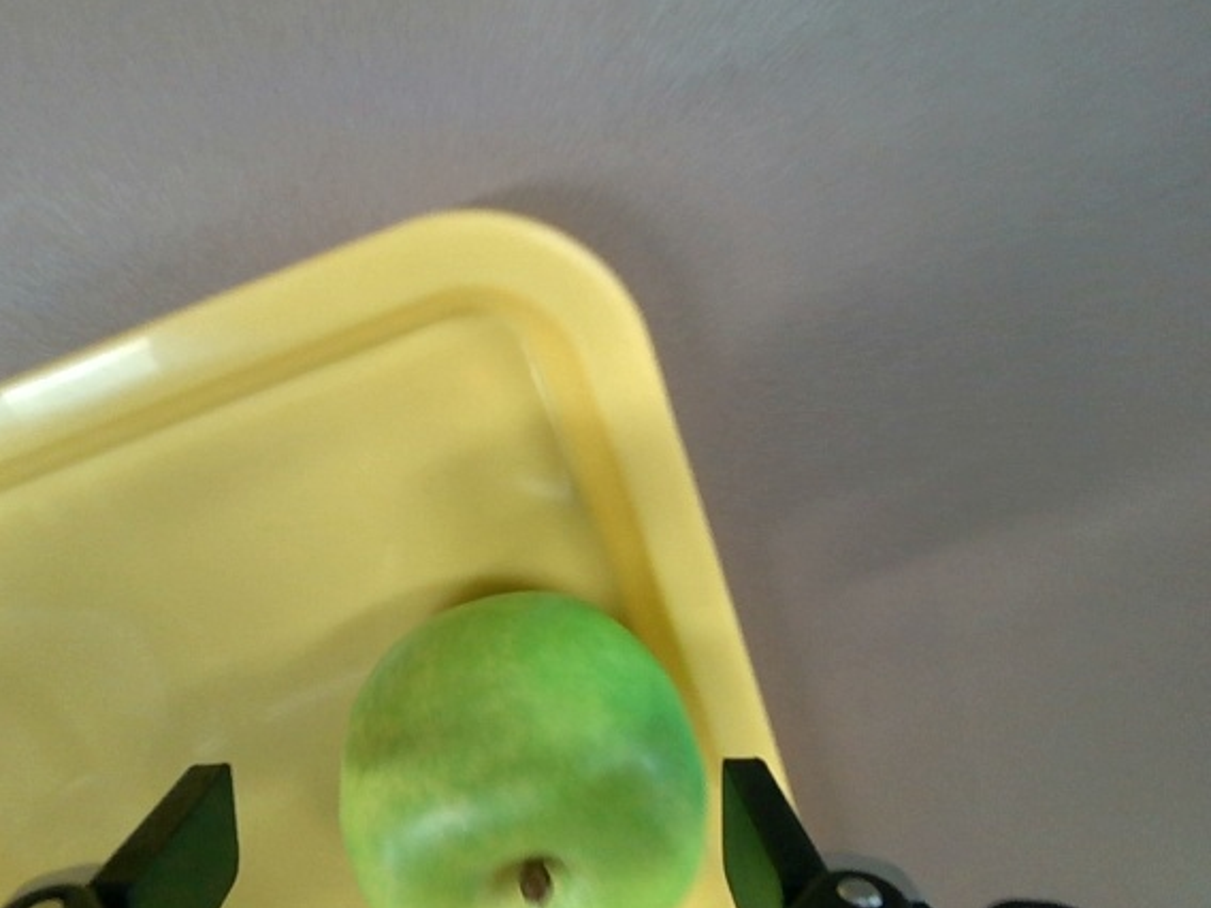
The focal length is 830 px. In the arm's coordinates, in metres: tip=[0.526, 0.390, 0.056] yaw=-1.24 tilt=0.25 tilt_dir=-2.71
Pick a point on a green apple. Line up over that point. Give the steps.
Green apple: at (525, 783)
Going straight down, the gripper lands at: (479, 776)
Error right in the image ≈ 0.009 m
Error up in the image ≈ 0.003 m
Image right, in the arm's axes = (cos(yaw), sin(yaw)) = (cos(-1.24), sin(-1.24)) = (0.325, -0.946)
Image up, in the arm's axes = (-sin(yaw), cos(yaw)) = (0.946, 0.325)
Move = error right × image right + error up × image up = 0.009 × (0.325, -0.946) + 0.003 × (0.946, 0.325) = (0.006, -0.008) m
Goal = tip + move = (0.526, 0.390) + (0.006, -0.008) = (0.532, 0.382) m
Distance to move = √(0.006² + (-0.008)²) = 0.010 m
Already lined up (within 0.02 m)? 0.010 < 0.02, so yes
